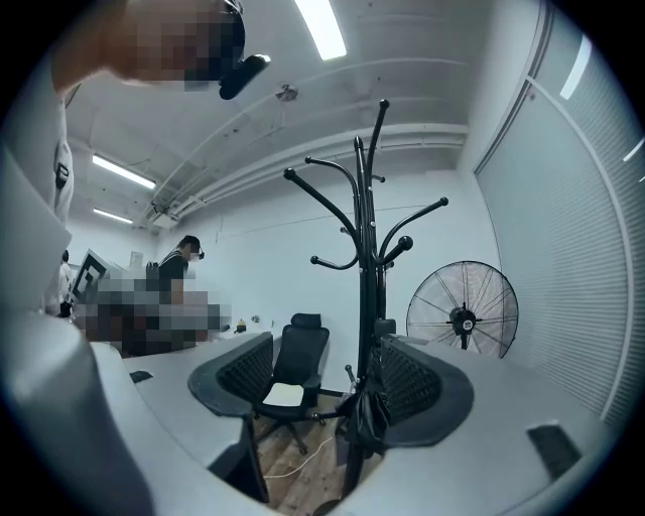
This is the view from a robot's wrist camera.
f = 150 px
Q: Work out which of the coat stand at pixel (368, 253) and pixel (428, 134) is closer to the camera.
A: The coat stand at pixel (368, 253).
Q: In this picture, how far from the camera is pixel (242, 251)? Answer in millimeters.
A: 2098 mm.
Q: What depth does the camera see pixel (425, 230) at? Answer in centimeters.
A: 137.4 cm.
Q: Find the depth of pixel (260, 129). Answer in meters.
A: 1.815 m.
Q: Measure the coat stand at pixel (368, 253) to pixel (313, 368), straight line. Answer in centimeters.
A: 131.1 cm.
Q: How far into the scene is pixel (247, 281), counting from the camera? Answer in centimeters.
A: 195.7 cm.
